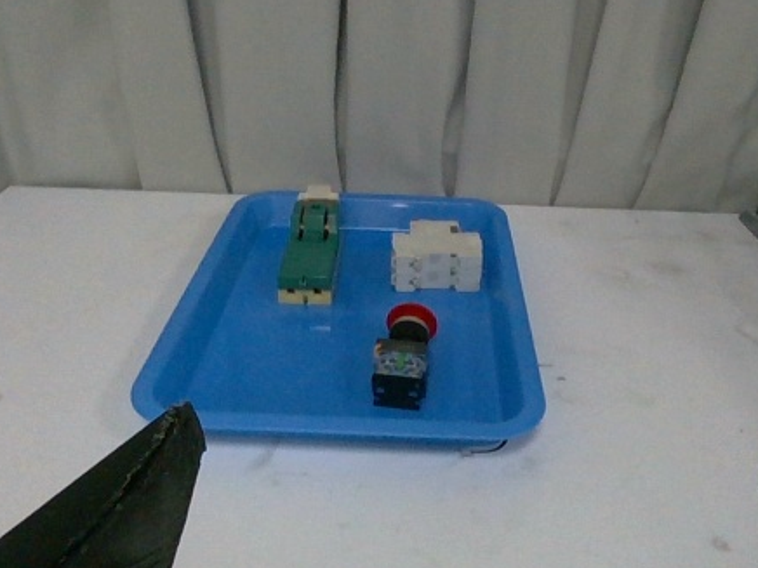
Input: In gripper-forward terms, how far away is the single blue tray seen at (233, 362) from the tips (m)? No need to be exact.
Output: 0.33 m
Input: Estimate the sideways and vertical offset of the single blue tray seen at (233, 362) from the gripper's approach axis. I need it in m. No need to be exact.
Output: 0.14 m to the left, then 0.24 m down
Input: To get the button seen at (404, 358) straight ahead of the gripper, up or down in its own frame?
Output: down
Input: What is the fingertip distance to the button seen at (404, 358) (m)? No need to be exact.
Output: 0.37 m
